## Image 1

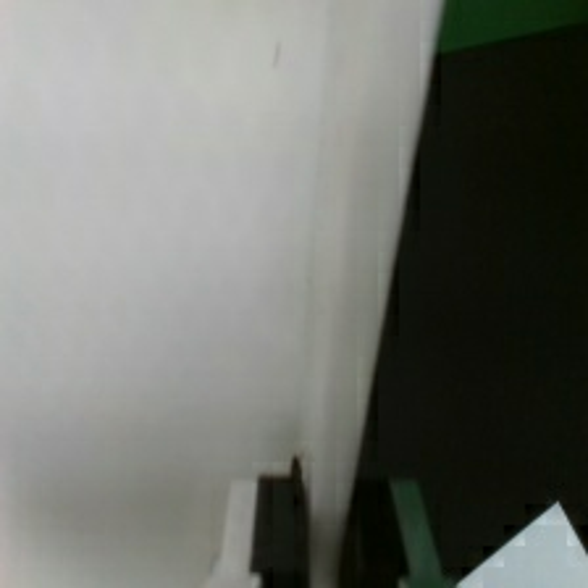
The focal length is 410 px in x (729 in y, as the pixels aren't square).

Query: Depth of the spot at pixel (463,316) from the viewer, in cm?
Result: Roughly 25.6 cm.
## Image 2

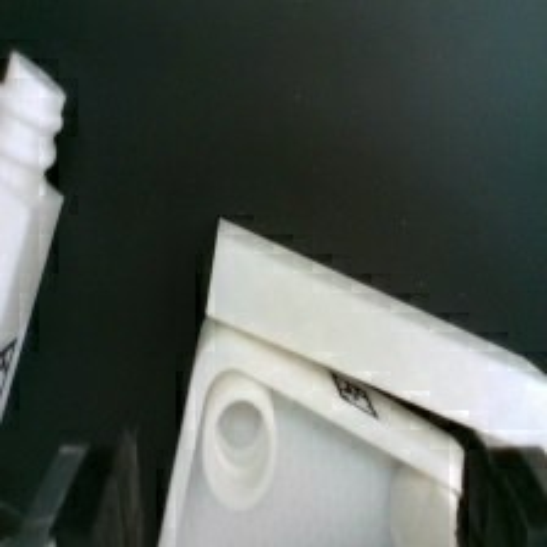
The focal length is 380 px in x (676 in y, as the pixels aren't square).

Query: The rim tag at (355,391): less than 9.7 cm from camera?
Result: no
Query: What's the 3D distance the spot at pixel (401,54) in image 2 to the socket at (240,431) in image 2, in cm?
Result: It's about 13.1 cm.
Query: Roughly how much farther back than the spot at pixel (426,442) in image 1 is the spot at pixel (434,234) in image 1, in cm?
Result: 7.4 cm, approximately.
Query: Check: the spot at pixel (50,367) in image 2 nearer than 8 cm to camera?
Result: no
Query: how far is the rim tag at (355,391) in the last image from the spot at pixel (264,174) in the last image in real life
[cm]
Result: Just about 7.3 cm.
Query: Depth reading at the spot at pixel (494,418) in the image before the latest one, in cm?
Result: About 22.5 cm.
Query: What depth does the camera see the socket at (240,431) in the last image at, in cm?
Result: I'd estimate 19.1 cm.
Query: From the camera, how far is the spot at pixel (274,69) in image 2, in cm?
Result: Around 18.3 cm.
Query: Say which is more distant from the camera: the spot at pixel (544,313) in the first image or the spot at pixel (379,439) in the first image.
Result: The more distant is the spot at pixel (544,313) in the first image.
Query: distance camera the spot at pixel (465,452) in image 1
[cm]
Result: Roughly 21.3 cm from the viewpoint.
